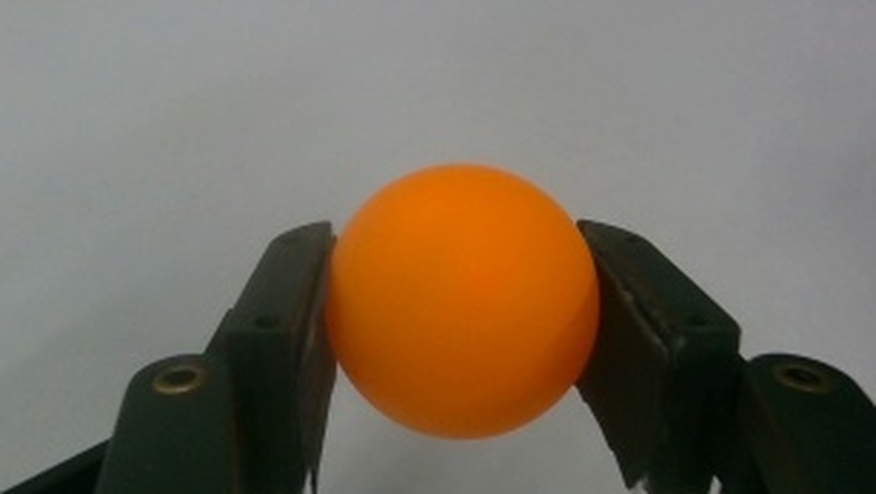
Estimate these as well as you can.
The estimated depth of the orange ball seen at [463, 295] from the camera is 0.067 m.
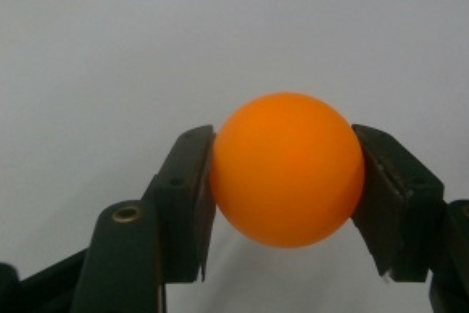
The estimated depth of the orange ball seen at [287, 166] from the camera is 0.067 m.
